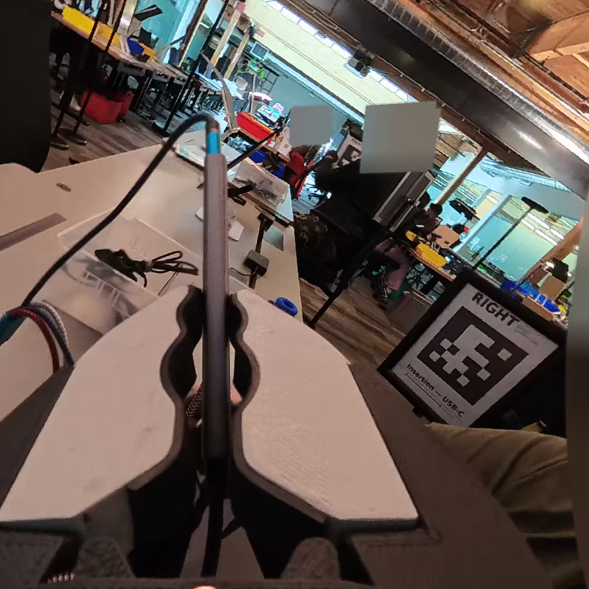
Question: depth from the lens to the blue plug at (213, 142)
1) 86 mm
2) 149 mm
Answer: 2) 149 mm

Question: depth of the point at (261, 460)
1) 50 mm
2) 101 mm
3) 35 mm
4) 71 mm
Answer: 4) 71 mm

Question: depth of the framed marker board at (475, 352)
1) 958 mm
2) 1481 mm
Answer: 1) 958 mm

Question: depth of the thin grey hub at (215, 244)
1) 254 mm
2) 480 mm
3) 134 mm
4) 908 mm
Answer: 3) 134 mm

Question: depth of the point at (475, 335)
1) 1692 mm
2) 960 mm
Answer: 2) 960 mm

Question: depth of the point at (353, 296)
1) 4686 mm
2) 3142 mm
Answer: 1) 4686 mm

